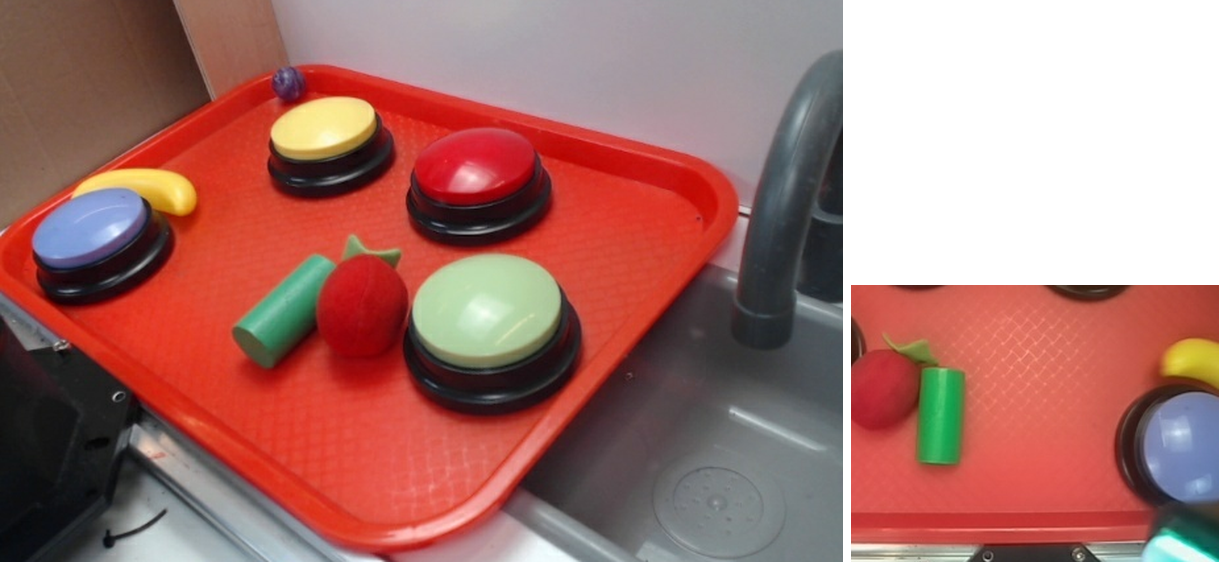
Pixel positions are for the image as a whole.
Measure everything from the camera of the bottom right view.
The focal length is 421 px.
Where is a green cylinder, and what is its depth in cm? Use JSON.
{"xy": [940, 415], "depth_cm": 26.6}
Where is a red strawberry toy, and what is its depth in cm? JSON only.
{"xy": [879, 388], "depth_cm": 25.2}
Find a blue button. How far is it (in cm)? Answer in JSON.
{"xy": [1196, 443], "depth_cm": 25.6}
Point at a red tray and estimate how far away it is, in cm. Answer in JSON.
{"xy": [1017, 491], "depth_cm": 29.0}
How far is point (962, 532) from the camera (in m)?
0.28
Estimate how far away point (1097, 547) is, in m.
0.29
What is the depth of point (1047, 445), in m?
0.29
